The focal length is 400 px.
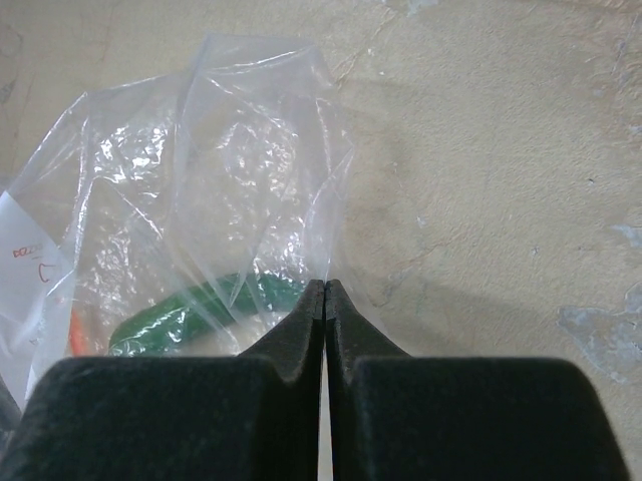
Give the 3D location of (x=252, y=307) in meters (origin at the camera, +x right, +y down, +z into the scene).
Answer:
(-0.043, 0.035, 0.224)

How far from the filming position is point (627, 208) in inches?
5.47

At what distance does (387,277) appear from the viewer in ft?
0.594

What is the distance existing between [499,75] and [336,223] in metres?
0.094

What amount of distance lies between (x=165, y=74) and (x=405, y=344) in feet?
0.673

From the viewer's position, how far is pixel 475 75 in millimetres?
157

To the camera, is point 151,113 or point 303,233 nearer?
point 303,233

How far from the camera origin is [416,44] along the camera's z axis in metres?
0.167

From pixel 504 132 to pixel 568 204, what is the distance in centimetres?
3.7

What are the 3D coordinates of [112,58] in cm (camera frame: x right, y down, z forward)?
(-13.8, -12.1, 25.1)

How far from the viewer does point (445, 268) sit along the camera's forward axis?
0.169 m

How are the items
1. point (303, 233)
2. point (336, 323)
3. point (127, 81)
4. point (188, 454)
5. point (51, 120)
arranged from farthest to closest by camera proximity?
point (51, 120) → point (127, 81) → point (303, 233) → point (336, 323) → point (188, 454)

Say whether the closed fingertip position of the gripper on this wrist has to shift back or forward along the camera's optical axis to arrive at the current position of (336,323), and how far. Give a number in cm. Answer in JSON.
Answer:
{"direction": "back", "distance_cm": 5.1}

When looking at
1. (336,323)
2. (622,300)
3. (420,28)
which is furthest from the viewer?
(420,28)

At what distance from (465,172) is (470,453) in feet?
0.485

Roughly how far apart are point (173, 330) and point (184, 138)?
121 millimetres

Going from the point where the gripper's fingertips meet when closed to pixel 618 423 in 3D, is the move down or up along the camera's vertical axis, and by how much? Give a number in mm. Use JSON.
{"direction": "down", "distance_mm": 51}

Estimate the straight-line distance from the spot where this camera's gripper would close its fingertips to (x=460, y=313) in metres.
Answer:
0.062

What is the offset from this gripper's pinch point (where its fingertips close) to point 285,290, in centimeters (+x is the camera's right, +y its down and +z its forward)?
(-2.1, 0.8, 6.1)

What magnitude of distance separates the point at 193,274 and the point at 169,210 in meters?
0.044

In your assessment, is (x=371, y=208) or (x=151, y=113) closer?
(x=371, y=208)

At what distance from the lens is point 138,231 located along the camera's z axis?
262 mm

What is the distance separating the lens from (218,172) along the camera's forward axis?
0.764 ft

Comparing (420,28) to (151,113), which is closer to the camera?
(420,28)

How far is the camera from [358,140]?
18.2 cm

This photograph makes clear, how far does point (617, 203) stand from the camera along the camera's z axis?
0.140 meters

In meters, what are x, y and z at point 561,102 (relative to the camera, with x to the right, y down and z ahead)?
(0.087, -0.053, 0.145)
